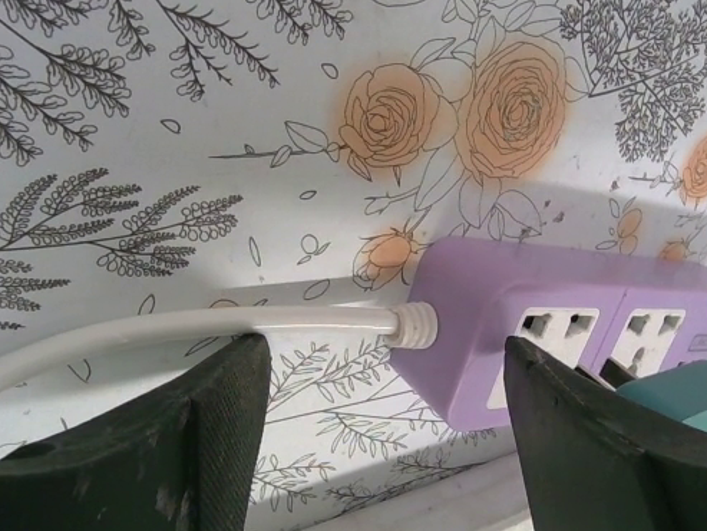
The camera is separated from the surface at [78, 403] by 5.4in.
For the plug at [700, 395] versus the surface at [254, 286], the deeper object is the surface at [254, 286].
The vector from the surface at [109, 214] to the plug at [700, 395] has a length of 5.2in.
From where the picture was taken, the surface at [438, 345] is about 6.2in away.
